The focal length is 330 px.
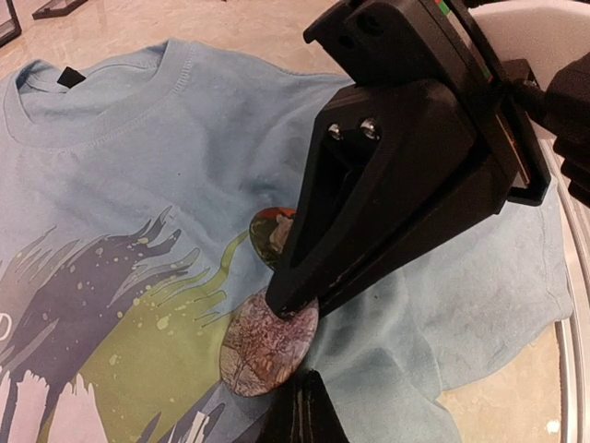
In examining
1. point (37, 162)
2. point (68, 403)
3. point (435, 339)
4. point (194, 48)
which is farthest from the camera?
point (194, 48)

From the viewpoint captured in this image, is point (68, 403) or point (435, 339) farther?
point (435, 339)

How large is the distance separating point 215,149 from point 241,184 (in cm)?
2.8

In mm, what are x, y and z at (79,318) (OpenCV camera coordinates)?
(-95, 43, 118)

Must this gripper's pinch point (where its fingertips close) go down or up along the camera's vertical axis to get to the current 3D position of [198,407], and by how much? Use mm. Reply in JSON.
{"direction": "down", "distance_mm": 20}

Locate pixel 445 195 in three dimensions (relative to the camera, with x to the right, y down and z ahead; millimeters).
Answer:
(38, -7, 77)

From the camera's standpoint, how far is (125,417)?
101 mm

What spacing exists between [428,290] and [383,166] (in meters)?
0.100

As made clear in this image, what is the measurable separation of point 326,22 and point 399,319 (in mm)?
119

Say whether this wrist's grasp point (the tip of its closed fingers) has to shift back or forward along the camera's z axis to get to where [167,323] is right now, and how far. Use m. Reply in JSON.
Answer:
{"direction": "forward", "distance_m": 0.025}

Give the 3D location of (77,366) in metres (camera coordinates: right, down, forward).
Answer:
(-0.093, 0.062, 0.108)

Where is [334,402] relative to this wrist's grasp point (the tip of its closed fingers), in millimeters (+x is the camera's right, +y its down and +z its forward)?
(14, 20, 19)

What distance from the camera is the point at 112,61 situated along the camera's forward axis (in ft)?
0.698

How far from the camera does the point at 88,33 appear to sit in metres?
0.253

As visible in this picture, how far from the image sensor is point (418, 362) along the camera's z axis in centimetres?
13.0

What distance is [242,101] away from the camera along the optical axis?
0.197 meters

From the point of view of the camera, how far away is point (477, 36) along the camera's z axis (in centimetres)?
6.7

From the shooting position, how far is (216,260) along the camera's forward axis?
140mm

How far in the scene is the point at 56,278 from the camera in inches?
4.95

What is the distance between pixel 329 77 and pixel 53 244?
8.30 inches

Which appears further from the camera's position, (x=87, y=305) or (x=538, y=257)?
(x=538, y=257)

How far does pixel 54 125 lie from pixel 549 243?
353 millimetres

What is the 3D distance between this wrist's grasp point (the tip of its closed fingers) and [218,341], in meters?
0.041

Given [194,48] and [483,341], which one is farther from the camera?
[194,48]

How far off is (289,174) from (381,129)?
9.4 cm

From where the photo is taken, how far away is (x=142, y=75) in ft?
0.664

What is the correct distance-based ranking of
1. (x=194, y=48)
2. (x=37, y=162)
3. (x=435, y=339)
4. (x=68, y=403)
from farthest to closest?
(x=194, y=48) > (x=37, y=162) > (x=435, y=339) > (x=68, y=403)
